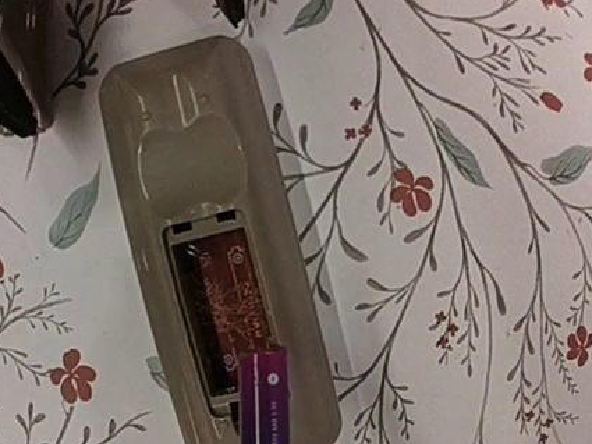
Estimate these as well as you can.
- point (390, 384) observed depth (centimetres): 15
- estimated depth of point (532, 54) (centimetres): 16
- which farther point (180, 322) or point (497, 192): point (497, 192)
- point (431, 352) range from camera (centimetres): 15
